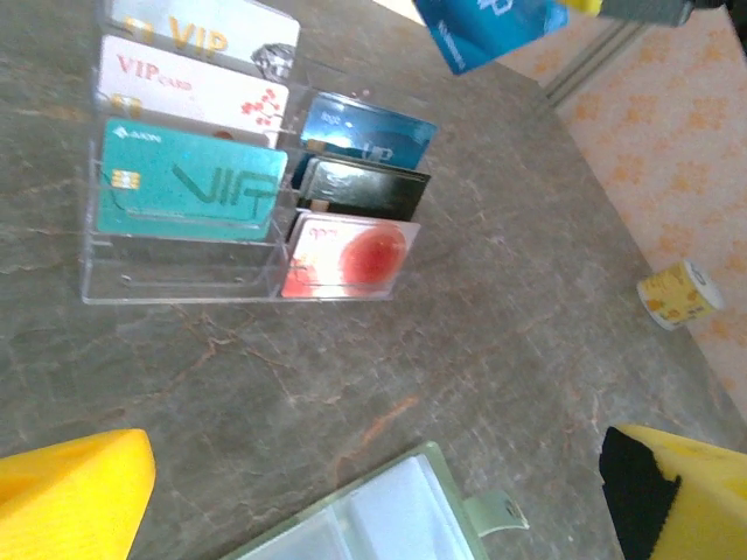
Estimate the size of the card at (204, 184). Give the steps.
Physical span: about 8.4 cm
Endpoints: (101, 175), (276, 191)
Span in pixels = sqrt((276 - 101)^2 + (191 - 175)^2) = 176 px
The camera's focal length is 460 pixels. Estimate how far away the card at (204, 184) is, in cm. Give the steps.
Distance from the camera = focal length * physical span / span in pixels = 460 * 8.4 / 176 = 22.0 cm
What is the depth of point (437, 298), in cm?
36.8
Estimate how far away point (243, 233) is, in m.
0.258
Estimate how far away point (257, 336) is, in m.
0.264
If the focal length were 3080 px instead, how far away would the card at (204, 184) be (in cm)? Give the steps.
Distance from the camera = focal length * physical span / span in pixels = 3080 * 8.4 / 176 = 147.0 cm
